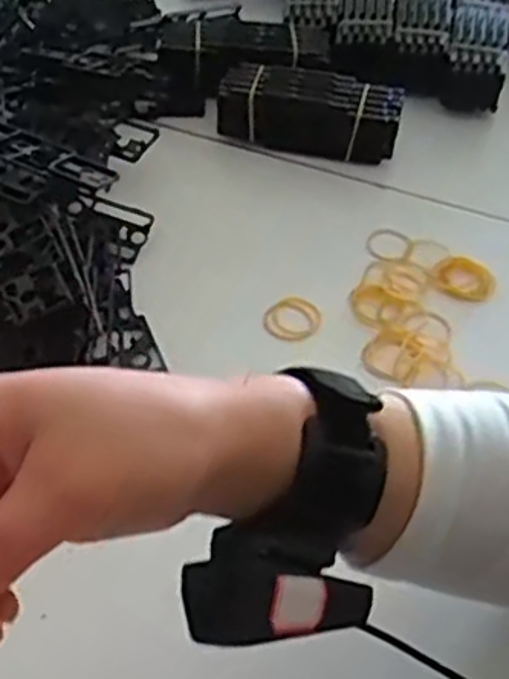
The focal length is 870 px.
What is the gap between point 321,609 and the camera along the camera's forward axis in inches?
12.16

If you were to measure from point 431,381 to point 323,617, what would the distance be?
0.707 feet

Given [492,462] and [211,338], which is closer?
[492,462]

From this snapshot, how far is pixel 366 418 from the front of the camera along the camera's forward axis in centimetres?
30.5

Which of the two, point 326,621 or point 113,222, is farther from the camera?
point 113,222

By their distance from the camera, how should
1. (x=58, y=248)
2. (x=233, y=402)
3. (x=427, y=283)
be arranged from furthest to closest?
(x=427, y=283) → (x=58, y=248) → (x=233, y=402)

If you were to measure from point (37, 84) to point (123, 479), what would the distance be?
474 millimetres

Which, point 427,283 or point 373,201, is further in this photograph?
point 373,201

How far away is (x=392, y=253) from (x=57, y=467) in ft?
1.21

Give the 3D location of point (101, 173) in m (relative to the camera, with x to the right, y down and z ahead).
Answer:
(-0.098, -0.106, 0.550)

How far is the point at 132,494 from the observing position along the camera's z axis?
9.95 inches

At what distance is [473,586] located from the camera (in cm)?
35.2

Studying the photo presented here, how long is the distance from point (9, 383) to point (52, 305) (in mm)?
211

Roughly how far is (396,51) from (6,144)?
30.7cm

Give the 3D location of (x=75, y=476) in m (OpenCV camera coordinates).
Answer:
(-0.051, 0.039, 0.247)

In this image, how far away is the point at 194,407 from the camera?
0.27 m

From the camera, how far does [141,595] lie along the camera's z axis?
0.41 m

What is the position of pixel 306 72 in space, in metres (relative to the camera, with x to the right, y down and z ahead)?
(0.037, -0.194, 0.632)

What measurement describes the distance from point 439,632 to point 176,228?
335 mm

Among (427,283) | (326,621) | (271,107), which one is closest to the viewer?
(326,621)

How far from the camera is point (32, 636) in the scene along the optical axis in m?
0.39

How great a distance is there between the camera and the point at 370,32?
68.3cm

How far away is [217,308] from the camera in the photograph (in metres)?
0.62
